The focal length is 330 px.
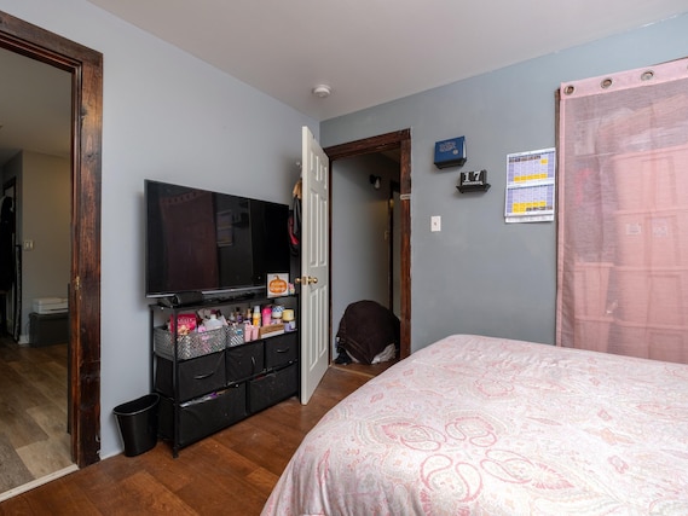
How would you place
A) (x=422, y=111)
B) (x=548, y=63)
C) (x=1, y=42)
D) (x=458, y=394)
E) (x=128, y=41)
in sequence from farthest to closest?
(x=422, y=111)
(x=548, y=63)
(x=128, y=41)
(x=1, y=42)
(x=458, y=394)

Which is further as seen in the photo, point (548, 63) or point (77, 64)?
point (548, 63)

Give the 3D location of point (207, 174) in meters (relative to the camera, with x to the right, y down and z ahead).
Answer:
(-0.95, -0.58, 2.29)

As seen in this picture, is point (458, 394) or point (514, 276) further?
point (514, 276)

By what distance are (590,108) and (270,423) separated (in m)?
2.78

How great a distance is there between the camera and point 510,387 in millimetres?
1110

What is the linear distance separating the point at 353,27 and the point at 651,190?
1893mm

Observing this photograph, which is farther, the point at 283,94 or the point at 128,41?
the point at 283,94

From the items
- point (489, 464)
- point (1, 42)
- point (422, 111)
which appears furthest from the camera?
point (422, 111)

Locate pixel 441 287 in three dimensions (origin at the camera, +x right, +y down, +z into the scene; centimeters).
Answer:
(76, 23, 260)

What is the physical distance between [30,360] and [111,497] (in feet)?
9.21

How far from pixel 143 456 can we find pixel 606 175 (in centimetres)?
307

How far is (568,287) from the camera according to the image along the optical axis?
211cm

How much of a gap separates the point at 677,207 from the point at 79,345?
3.22 m

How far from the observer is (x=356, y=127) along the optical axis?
3.03 m

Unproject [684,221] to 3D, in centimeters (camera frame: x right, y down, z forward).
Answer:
(181, -19, 181)

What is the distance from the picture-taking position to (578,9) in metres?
1.77

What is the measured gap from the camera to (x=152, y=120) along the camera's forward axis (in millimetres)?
1980

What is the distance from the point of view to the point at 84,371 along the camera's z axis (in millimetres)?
1684

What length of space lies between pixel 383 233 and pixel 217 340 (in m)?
2.91

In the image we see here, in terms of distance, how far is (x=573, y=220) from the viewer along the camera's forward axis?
2.08 m

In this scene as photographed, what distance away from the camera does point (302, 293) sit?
2412 mm

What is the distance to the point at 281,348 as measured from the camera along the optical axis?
2.42 metres
